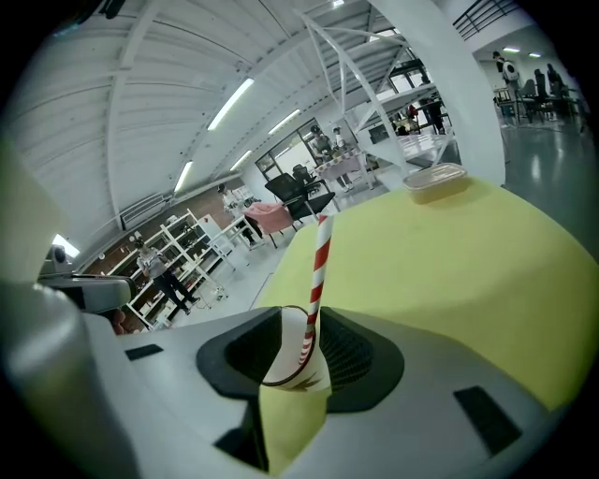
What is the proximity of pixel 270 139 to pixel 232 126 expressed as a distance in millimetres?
1636

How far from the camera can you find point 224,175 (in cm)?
485.2

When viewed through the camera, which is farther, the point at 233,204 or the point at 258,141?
the point at 258,141

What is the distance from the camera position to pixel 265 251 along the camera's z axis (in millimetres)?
2764

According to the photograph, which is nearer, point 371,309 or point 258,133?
point 371,309

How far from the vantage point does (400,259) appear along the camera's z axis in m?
0.218

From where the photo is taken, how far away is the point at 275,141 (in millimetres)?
4309

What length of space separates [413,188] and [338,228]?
0.761 ft

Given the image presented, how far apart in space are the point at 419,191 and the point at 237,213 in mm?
3271

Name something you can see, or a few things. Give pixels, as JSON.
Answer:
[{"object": "red-and-white striped straw", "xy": [317, 270]}, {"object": "cup", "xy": [284, 355]}]

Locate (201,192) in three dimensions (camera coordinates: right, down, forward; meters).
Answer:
(-3.674, -1.774, 4.664)

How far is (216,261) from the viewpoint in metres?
4.266

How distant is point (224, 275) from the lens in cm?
303.0

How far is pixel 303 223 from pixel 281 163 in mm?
3049

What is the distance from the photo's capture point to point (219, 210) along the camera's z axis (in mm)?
5156

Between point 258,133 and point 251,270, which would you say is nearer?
point 251,270

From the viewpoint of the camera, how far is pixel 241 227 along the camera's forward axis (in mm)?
3211

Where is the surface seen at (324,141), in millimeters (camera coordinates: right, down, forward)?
(534, -1966, 2518)
